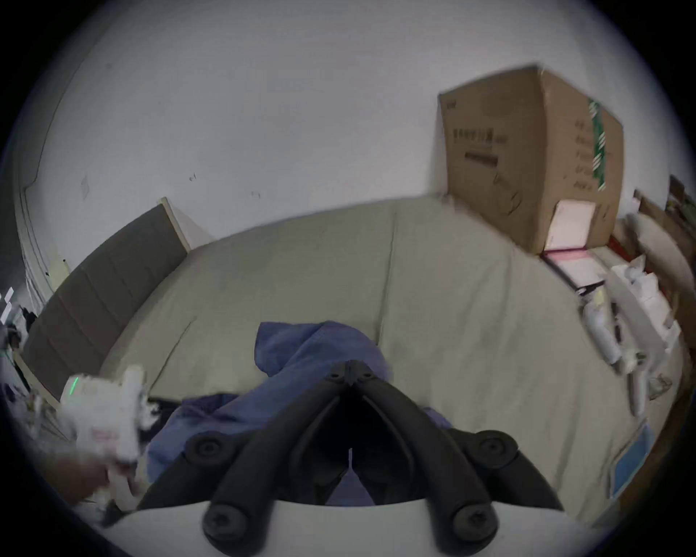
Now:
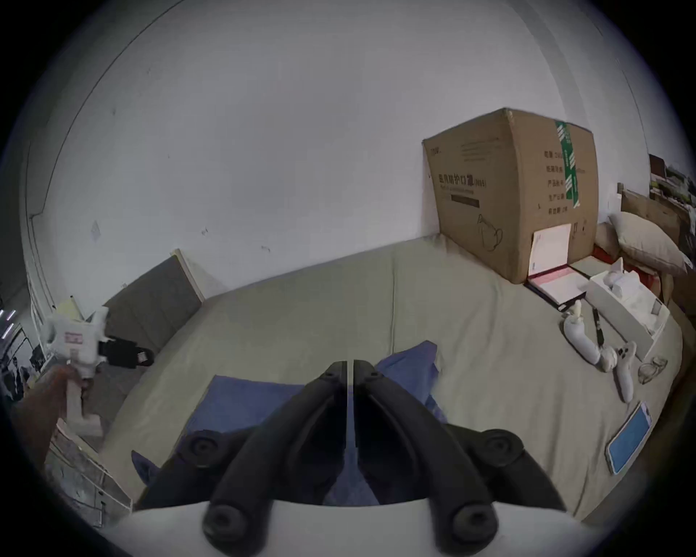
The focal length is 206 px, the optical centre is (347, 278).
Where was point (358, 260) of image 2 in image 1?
[355, 211]
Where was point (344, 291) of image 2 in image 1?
[334, 242]
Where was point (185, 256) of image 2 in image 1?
[172, 205]
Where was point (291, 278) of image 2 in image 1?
[280, 227]
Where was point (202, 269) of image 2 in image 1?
[188, 218]
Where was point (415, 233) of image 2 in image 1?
[420, 189]
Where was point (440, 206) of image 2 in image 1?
[451, 165]
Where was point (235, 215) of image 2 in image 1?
[224, 159]
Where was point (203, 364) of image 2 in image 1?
[176, 318]
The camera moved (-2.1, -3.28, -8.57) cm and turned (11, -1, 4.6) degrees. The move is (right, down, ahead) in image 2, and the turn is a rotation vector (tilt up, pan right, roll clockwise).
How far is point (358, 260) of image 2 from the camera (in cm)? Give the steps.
Match in image 1: (355, 211)
Lens distortion: small
Without the rotation = (355, 211) rotated by (-11, 1, -4.6) degrees = (355, 252)
Parallax in y = 252 − 260 = -8 px, too small to triangulate
Estimated depth ≈ 96.5 cm
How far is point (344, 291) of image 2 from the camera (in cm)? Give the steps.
Match in image 1: (334, 242)
Lens distortion: small
Without the rotation = (334, 242) rotated by (-11, 1, -4.6) degrees = (337, 283)
Parallax in y = 283 − 291 = -8 px, too small to triangulate
Estimated depth ≈ 73.1 cm
